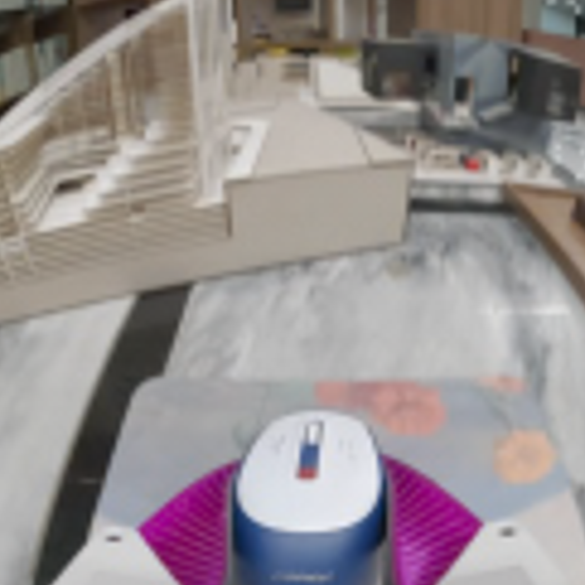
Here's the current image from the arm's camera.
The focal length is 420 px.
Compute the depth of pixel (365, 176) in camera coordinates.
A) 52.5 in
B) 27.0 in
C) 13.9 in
C

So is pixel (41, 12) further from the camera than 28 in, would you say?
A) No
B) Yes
B

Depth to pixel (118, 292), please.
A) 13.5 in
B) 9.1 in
A

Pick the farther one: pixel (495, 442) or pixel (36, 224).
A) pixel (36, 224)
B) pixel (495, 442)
A

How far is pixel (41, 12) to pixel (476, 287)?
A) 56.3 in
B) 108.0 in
B

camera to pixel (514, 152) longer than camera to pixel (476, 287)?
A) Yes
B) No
A

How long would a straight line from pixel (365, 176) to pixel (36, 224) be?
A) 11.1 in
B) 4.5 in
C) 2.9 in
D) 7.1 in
A

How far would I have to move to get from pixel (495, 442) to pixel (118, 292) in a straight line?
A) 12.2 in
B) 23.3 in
A

